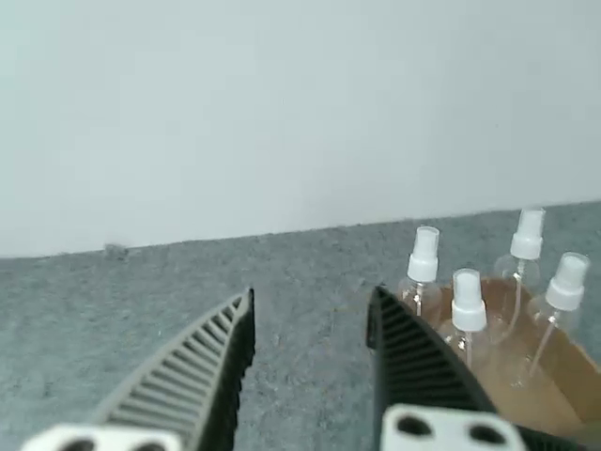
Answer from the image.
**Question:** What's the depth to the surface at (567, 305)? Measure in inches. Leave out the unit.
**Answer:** 13

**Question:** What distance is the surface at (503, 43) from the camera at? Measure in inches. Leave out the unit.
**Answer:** 20

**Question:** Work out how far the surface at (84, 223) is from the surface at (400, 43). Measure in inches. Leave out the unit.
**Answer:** 20

